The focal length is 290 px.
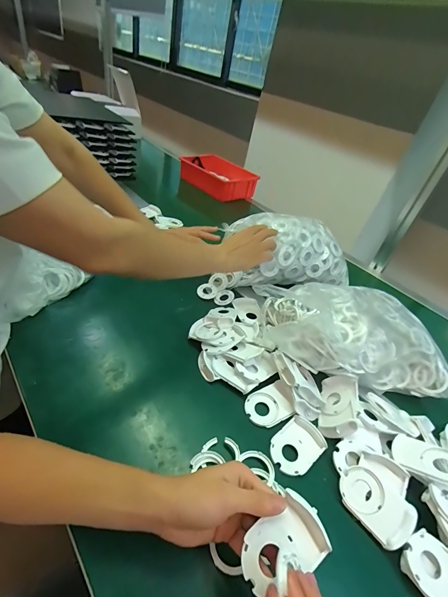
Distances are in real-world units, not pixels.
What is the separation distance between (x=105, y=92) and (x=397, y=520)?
8.286ft

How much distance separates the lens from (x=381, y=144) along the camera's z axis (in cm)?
165.8

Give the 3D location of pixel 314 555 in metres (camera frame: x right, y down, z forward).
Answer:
(0.083, 0.235, 0.265)

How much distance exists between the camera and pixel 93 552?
281mm

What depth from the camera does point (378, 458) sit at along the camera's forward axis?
15.31 inches

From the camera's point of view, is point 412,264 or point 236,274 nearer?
point 236,274

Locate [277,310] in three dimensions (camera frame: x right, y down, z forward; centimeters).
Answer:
(10.8, 2.4, 58.0)

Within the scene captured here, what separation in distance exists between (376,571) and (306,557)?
0.440 ft

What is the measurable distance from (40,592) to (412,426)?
0.582 metres

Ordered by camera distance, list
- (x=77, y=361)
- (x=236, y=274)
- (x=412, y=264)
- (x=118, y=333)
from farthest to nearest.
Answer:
(x=412, y=264)
(x=236, y=274)
(x=118, y=333)
(x=77, y=361)

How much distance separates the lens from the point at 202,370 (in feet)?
1.588

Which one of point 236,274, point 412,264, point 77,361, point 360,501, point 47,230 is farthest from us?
point 412,264

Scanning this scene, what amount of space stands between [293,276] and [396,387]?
310mm

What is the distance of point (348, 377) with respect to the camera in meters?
0.488

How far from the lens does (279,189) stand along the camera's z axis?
1899mm

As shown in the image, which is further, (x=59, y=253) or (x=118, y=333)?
(x=118, y=333)

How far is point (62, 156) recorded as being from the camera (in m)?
0.537

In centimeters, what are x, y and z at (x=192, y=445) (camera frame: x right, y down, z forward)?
(-4.2, 19.6, 38.6)

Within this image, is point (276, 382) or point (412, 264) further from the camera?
point (412, 264)

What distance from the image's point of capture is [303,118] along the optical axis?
1542 mm

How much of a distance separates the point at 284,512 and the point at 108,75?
2402 mm

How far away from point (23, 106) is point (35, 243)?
0.328 m

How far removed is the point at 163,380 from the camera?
0.461 metres
